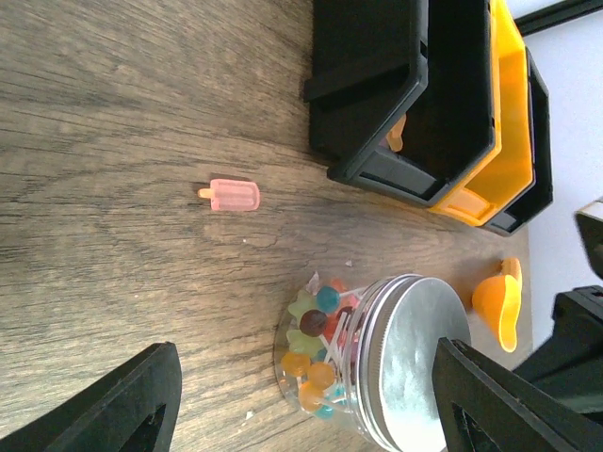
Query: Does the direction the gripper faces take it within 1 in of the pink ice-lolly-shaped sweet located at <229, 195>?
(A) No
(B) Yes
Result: A
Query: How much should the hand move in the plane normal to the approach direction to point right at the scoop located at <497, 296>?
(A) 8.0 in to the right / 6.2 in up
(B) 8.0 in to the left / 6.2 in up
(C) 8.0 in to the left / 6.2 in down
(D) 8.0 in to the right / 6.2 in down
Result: D
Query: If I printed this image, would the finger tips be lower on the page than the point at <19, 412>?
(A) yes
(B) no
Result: B
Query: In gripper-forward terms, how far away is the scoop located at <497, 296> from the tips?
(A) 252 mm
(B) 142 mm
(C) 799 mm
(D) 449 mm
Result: A
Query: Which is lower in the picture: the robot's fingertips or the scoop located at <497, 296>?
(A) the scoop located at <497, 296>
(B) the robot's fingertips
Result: B
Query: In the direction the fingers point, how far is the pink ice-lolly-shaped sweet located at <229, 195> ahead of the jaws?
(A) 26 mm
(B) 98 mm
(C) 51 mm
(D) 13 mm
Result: B
